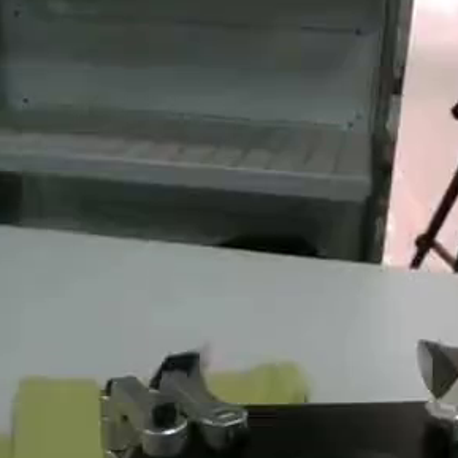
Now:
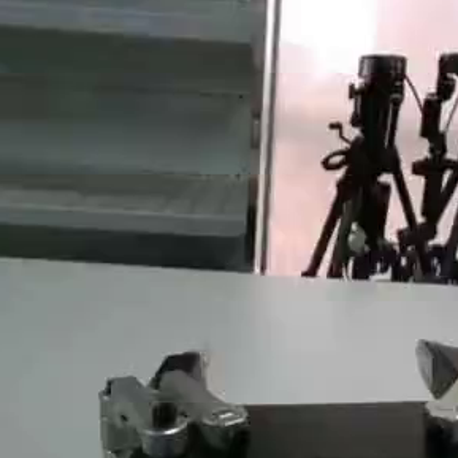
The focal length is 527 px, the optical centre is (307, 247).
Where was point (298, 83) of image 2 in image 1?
[427, 14]
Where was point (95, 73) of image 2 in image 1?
[196, 7]
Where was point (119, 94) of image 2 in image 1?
[222, 31]
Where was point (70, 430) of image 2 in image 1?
out of view
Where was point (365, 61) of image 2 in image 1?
out of view
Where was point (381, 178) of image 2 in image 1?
out of view
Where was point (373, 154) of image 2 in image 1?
out of view
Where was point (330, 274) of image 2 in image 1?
out of view
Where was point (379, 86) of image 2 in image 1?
out of view
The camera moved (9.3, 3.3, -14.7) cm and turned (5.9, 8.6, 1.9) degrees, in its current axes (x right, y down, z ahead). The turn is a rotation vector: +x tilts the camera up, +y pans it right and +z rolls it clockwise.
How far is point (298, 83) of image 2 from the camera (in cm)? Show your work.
In image 1: (427, 14)
Lens distortion: small
Corrected for the turn = (427, 14) rotated by (-5.9, -8.6, -1.9) degrees = (337, 78)
Parallax in x = 337 − 298 = 39 px
Pixels from centre = 337 − 307 = 30 px
Depth = (focal length × move right − pixels from centre × move ahead) / parallax = (527 × 9.3 − 30 × (-14.7)) / 39 = (4901.1 − (-441)) / 39 = 5342.1 / 39 = 137.0 cm
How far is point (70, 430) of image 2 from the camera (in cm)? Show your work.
In image 1: out of view, so can't triangulate
Depth ≈ 31.8 cm
